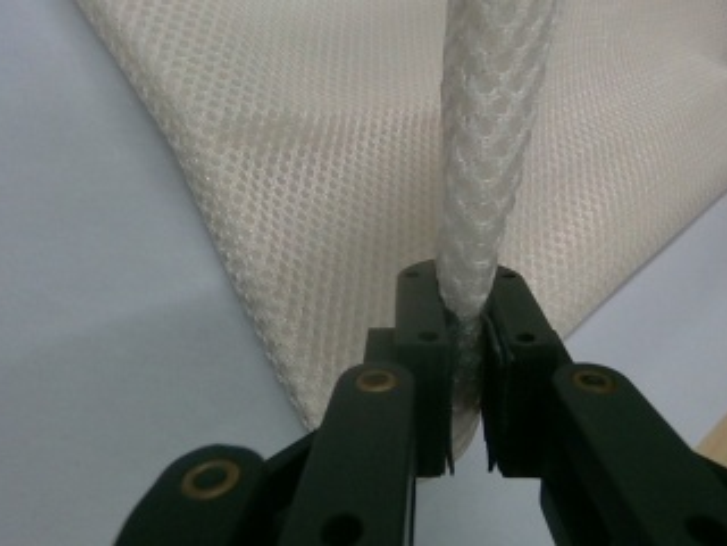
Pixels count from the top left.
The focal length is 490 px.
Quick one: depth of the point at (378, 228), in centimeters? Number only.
15
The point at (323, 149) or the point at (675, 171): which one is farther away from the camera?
point at (675, 171)
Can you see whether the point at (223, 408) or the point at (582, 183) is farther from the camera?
point at (582, 183)
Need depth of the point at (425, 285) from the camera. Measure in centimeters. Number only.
10
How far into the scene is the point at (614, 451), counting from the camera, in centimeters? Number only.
5
